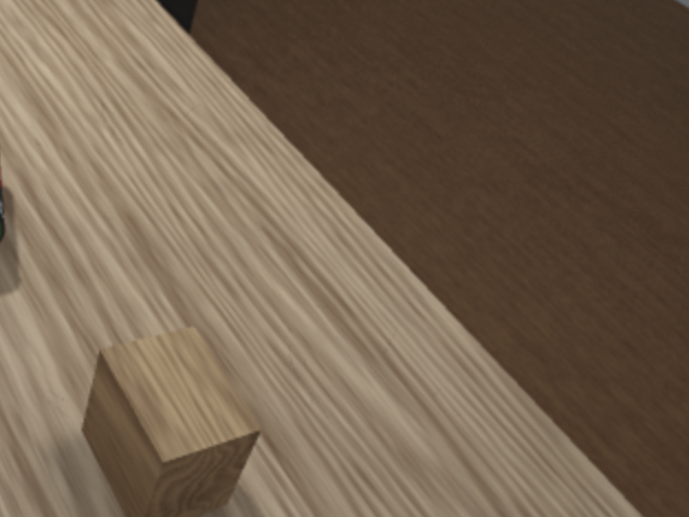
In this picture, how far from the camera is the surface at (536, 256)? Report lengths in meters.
2.24
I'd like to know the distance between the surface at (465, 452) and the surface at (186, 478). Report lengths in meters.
0.12
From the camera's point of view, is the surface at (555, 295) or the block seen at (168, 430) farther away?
surface at (555, 295)
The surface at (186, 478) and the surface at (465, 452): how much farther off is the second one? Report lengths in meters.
0.08
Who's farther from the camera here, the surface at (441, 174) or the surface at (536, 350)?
surface at (441, 174)
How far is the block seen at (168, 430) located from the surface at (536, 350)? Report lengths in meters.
1.78
